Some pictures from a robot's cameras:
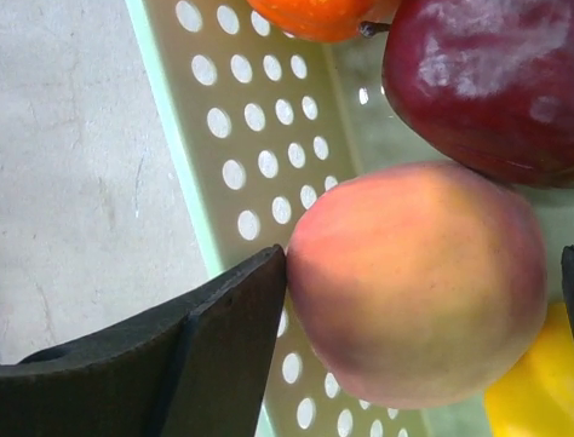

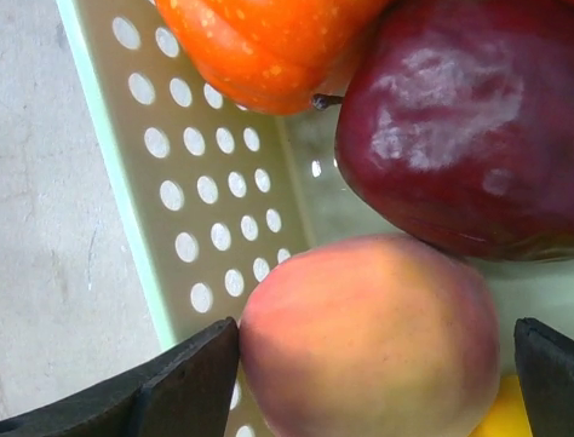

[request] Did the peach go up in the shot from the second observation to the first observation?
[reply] yes
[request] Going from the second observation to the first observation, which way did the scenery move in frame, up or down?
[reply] up
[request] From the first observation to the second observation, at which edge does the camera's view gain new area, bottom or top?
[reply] top
